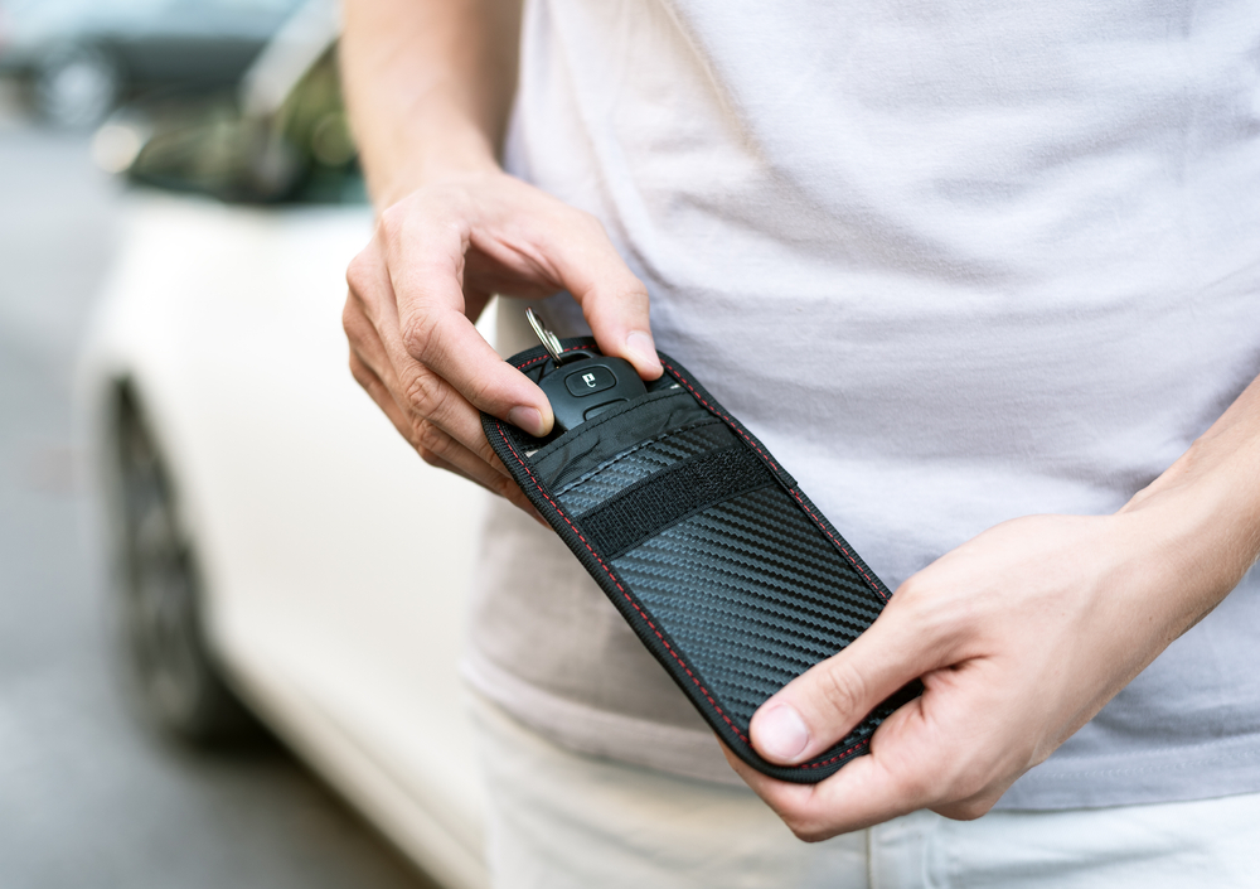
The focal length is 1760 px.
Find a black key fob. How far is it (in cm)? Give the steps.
Location: (582, 380)
Opposite edges: (526, 319), (623, 404)
Apparent size = √((623 - 526)² + (404 - 319)²) = 129 px
Real size ≈ 3.4 cm
Depth = focal length · real size / apparent size = 1760 · 3.4 / 129 = 46.4 cm
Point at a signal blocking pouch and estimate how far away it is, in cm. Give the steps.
Location: (701, 550)
Opposite edges: (523, 353), (867, 747)
Apparent size = √((867 - 523)² + (747 - 353)²) = 523 px
Real size ≈ 13.6 cm
Depth = focal length · real size / apparent size = 1760 · 13.6 / 523 = 45.8 cm
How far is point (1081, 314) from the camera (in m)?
0.458
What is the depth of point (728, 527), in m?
0.466
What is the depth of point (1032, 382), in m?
0.462
